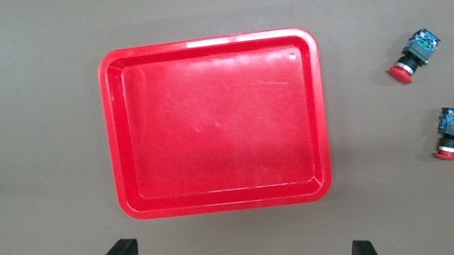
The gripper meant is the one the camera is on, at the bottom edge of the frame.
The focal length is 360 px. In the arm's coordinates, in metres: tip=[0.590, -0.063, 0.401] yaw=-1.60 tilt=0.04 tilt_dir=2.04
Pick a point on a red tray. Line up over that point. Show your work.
Red tray: at (217, 121)
Where the gripper would land: (273, 122)
Gap right in the picture ≈ -0.088 m
Gap up in the picture ≈ 0.002 m
Picture right, in the arm's axes = (cos(yaw), sin(yaw)) = (cos(-1.60), sin(-1.60)) = (-0.029, -1.000)
Picture up, in the arm's axes = (-sin(yaw), cos(yaw)) = (1.000, -0.029)
Move = gap right * picture right + gap up * picture up = -0.088 * (-0.029, -1.000) + 0.002 * (1.000, -0.029) = (0.005, 0.088) m
New position = tip + move = (0.590, -0.063) + (0.005, 0.088) = (0.595, 0.025) m
Distance to move = sqrt(0.005^2 + 0.088^2) = 0.088 m
Lined up already (within 0.02 m)? 0.088 >= 0.02, so no
